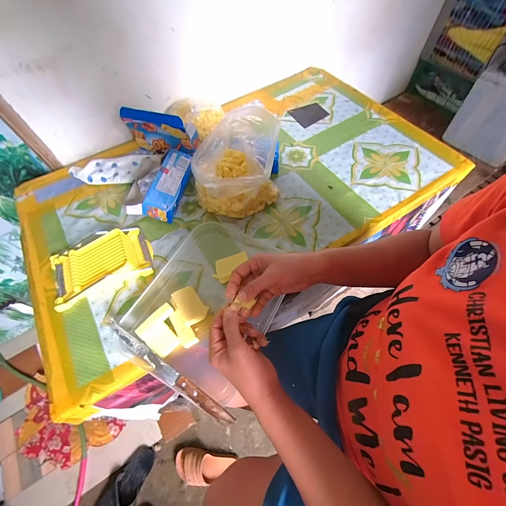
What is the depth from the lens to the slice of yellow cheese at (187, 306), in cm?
47.1
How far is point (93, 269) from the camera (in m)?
0.51
